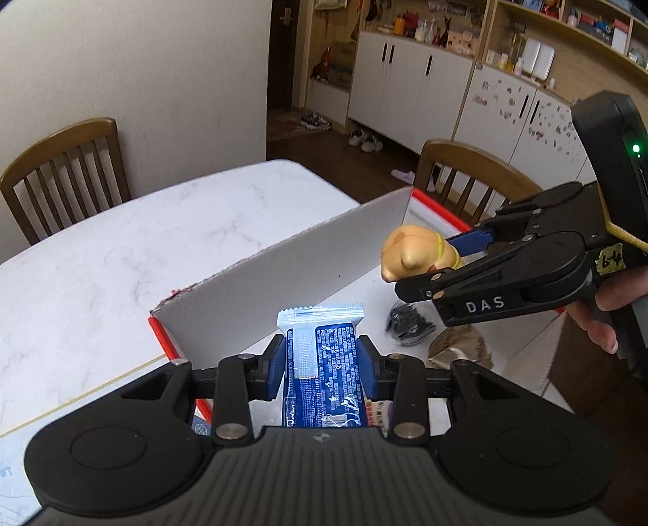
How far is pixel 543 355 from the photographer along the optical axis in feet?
0.632

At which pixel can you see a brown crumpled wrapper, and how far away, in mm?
[462, 350], 241 mm

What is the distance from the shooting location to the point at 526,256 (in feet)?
0.403

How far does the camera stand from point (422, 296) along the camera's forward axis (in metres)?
0.191

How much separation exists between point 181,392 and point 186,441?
27mm

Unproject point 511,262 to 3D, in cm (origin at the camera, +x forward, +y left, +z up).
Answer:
(12.7, -9.3, 0.3)

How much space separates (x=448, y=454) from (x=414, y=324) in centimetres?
24.1

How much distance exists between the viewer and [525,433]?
0.049m

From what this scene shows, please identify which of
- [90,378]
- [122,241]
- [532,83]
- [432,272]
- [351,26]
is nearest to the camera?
[432,272]

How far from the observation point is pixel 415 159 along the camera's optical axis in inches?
87.21

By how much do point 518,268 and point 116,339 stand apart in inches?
13.64

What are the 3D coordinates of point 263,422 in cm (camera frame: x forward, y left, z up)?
(23.0, 4.9, -12.9)

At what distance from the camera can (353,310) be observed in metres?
0.164

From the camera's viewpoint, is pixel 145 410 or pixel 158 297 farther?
pixel 158 297

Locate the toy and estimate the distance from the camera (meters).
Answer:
(417, 253), 0.196 meters

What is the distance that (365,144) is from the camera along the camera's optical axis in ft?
7.361

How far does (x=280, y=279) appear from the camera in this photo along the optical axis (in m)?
0.248

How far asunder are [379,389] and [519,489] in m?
0.065

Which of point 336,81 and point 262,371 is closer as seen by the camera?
point 262,371
